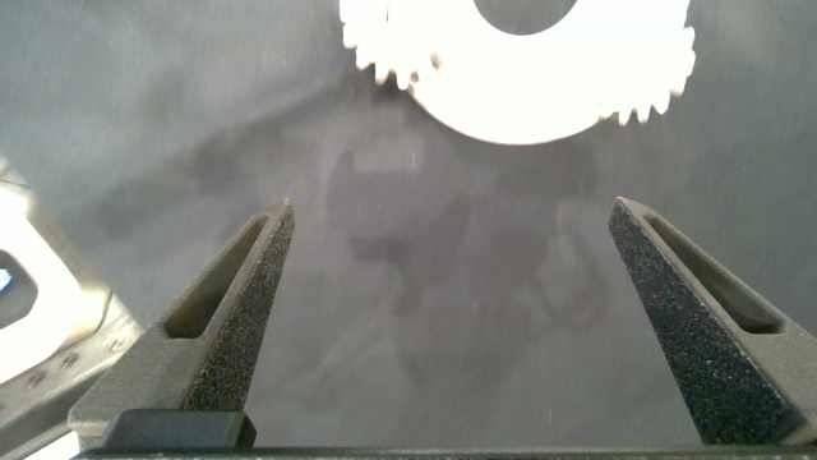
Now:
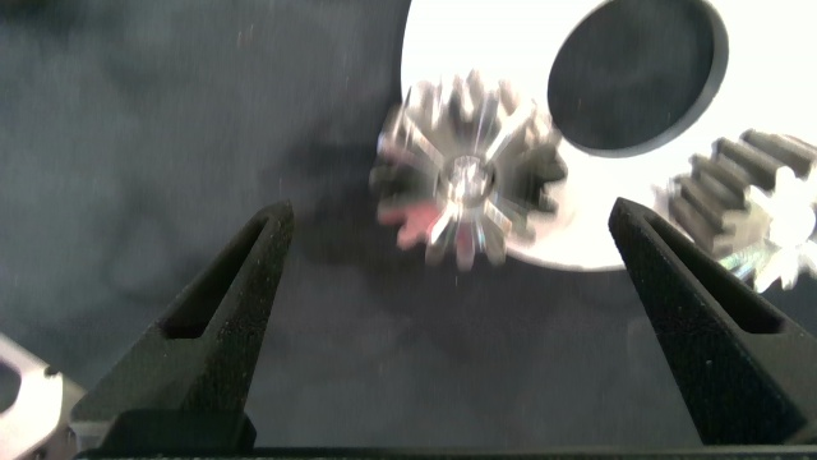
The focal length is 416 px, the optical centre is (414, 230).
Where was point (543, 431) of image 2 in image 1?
[495, 334]
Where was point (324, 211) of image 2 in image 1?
[315, 91]
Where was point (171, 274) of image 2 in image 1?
[192, 149]
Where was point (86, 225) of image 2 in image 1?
[136, 102]
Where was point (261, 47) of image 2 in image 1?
out of view
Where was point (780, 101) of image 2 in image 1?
out of view
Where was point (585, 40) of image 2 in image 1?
out of view
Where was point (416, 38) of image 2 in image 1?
out of view
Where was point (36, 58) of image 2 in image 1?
out of view
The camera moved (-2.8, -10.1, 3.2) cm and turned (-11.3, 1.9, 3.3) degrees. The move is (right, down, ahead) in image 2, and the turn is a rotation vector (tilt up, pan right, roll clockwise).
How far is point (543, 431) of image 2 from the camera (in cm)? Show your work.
Match in image 1: (495, 334)
Lens distortion: small
Without the rotation = (495, 334) rotated by (11.3, -1.9, -3.3) degrees = (482, 245)
Disparity in y = 245 - 431 = -186 px
Pixels from centre = 245 - 230 = 15 px
Depth = (focal length * move down - pixels from centre * move ahead) / disparity = (416 * (-10.1) - 15 * 3.2) / (-186) = (-4201.6 - 48) / (-186) = -4249.6 / (-186) = 22.8 cm
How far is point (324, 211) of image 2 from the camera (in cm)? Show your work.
Match in image 1: (315, 91)
Lens distortion: small
Without the rotation = (315, 91) rotated by (11.3, -1.9, -3.3) degrees = (279, -3)
Disparity in y = -3 - 211 = -214 px
Pixels from centre = -3 - 230 = -233 px
Depth = (focal length * move down - pixels from centre * move ahead) / disparity = (416 * (-10.1) - (-233) * 3.2) / (-214) = (-4201.6 - (-745.6)) / (-214) = -3456 / (-214) = 16.1 cm
